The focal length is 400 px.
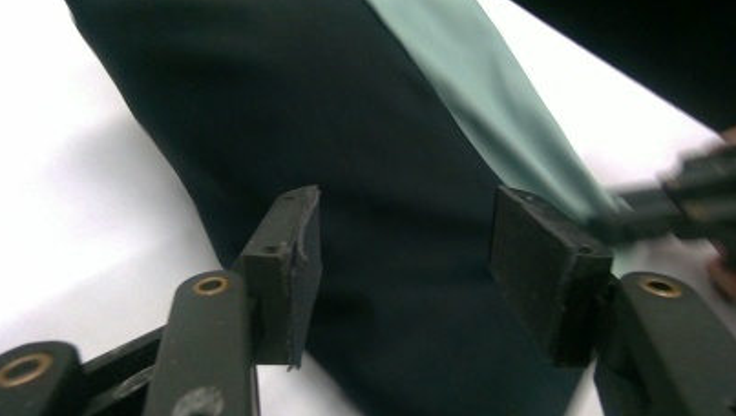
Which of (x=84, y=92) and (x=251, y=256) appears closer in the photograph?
(x=251, y=256)

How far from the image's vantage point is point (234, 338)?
57 millimetres

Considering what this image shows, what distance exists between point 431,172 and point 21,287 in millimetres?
168

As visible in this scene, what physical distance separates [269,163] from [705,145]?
1.437 feet

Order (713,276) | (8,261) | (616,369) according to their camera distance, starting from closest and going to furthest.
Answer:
(616,369)
(8,261)
(713,276)

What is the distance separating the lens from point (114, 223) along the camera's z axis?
15.8 centimetres

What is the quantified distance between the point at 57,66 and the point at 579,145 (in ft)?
1.146

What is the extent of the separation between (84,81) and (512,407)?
25.4cm

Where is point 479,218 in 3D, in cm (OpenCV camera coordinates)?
(5.6, 0.5, 20.1)

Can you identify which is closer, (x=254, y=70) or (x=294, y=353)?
(x=294, y=353)

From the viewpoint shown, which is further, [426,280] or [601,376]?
[426,280]

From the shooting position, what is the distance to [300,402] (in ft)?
0.464

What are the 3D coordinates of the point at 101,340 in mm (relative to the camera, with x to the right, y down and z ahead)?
(-90, 45, 132)

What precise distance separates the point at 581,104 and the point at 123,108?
0.364 m

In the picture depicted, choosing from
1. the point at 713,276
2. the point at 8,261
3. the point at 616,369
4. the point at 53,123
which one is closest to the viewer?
the point at 616,369

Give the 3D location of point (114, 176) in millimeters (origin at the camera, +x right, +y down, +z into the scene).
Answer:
(-110, -14, 171)

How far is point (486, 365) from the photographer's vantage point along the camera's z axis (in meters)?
0.170

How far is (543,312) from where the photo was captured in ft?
0.268

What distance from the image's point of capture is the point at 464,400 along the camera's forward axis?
0.159 meters

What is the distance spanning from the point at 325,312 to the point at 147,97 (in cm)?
11.0

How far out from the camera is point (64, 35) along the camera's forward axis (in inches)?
8.46

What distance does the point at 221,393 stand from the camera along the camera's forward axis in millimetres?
47

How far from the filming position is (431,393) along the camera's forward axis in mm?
155
